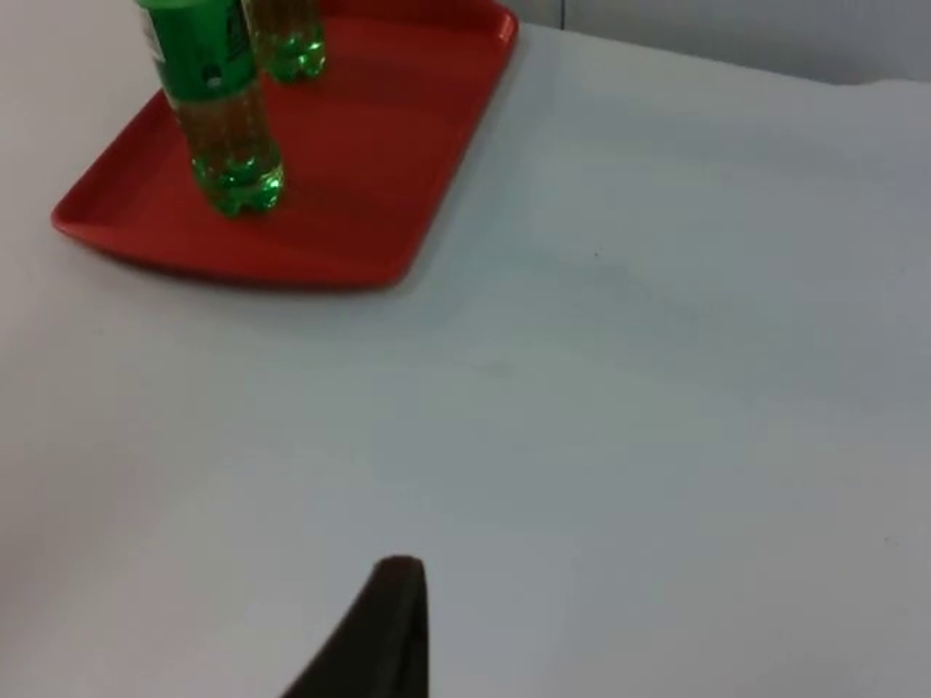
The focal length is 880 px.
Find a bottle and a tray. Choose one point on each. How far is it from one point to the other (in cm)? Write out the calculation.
Bottle: pixel (198, 37), depth ≈ 52.6 cm
Tray: pixel (373, 137), depth ≈ 68.5 cm
Offset in the image plane ≈ 8.7 cm
Depth offset = 68.5 − 52.6 = 15.9 cm
Total distance = √(offset in the image plane² + depth offset²) = √(8.7² + 15.9²) = 18.1 cm
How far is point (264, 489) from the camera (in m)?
0.476
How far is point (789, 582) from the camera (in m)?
0.423
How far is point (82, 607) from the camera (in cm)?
43.6
